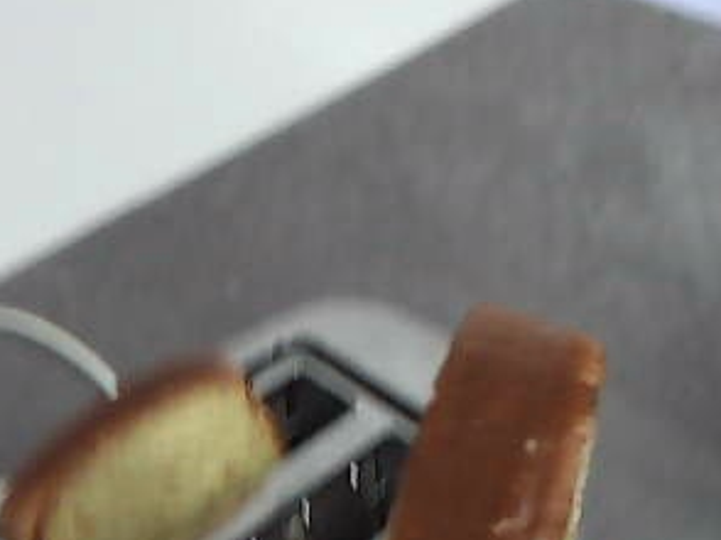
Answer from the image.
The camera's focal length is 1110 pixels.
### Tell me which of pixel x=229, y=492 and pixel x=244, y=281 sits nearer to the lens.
Pixel x=229, y=492

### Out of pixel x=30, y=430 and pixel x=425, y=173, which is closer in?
Pixel x=30, y=430

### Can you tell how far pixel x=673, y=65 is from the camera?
Approximately 1035 mm

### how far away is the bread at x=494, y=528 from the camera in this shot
Approximately 92 mm

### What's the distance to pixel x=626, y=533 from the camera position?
Approximately 611 mm

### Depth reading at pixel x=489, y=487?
Approximately 95 mm

